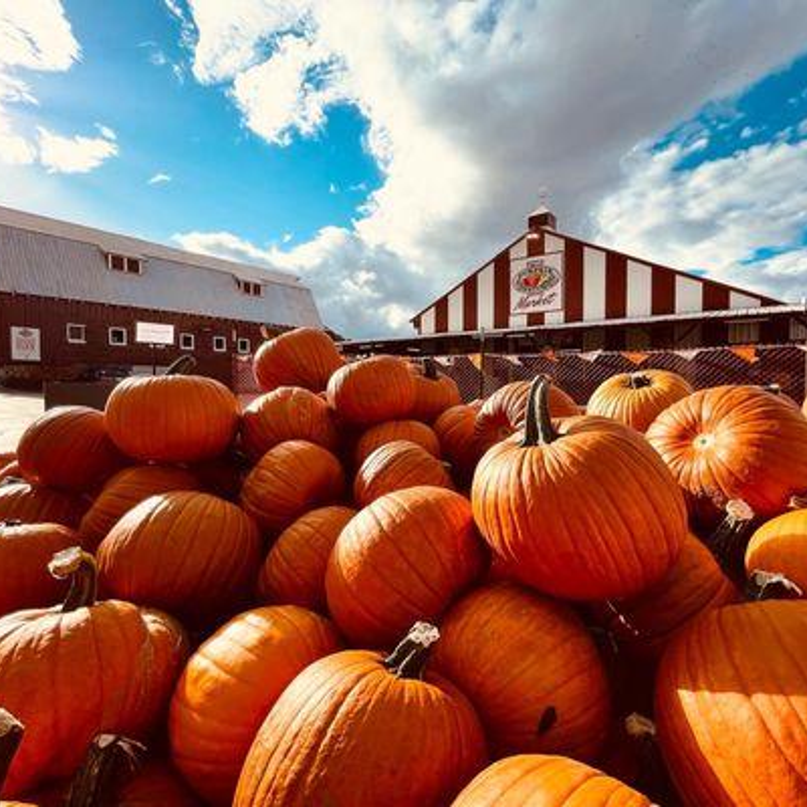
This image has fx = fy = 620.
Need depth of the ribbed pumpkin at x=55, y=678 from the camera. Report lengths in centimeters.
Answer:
76.9 centimeters
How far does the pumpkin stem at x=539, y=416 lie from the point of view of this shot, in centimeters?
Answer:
85.1 centimeters
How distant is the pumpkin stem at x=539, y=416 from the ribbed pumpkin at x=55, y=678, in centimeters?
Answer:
70.1 centimeters
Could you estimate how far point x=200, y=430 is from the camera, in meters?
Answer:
1.024 meters
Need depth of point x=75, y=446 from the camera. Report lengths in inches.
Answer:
40.3 inches
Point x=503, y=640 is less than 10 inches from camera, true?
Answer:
no
